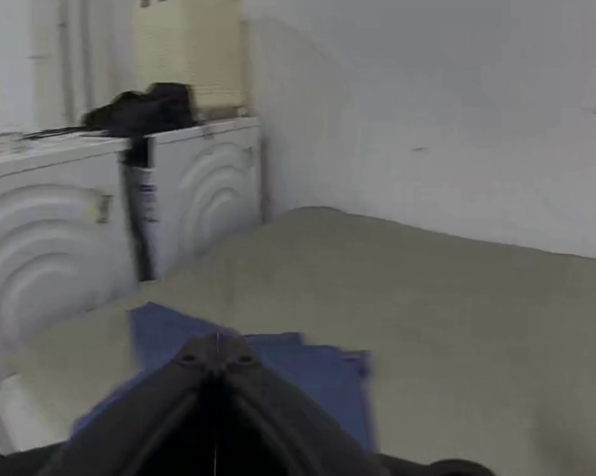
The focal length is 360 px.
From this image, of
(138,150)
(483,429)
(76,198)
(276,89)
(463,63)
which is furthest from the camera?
(276,89)

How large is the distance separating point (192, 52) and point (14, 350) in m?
1.01

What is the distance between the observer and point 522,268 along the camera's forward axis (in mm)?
912

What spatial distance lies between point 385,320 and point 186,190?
655mm

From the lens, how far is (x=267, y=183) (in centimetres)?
150.7

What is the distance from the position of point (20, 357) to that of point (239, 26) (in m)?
1.32

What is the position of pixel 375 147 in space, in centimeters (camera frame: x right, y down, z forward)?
(28.9, -32.1, 125.3)

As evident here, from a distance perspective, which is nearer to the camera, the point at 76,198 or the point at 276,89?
the point at 76,198

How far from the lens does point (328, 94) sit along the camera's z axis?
1.26 m

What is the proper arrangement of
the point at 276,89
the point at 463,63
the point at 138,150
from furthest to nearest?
the point at 276,89 → the point at 463,63 → the point at 138,150

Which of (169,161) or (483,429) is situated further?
(169,161)

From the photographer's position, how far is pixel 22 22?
3.390ft

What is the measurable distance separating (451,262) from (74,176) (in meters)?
0.98

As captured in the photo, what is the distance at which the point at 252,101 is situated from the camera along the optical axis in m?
1.40

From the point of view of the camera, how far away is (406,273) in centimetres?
88.8

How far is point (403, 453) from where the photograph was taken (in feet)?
1.36

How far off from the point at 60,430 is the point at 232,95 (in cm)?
121.0

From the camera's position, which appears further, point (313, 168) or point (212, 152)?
point (313, 168)

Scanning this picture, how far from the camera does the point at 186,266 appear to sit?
87.6 cm

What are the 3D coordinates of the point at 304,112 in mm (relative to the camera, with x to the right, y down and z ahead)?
(37, -485, 1324)

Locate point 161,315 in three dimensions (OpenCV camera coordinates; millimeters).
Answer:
(-266, 161, 664)

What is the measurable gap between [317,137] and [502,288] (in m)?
0.86

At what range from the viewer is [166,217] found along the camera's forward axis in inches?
36.88
